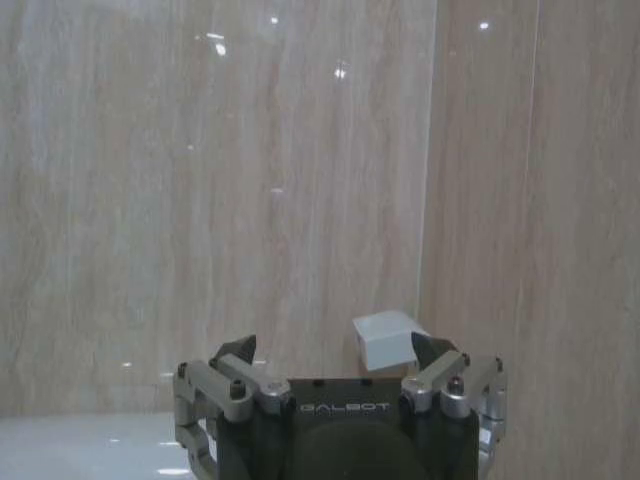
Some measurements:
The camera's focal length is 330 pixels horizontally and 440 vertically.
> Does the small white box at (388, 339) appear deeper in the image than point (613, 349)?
Yes
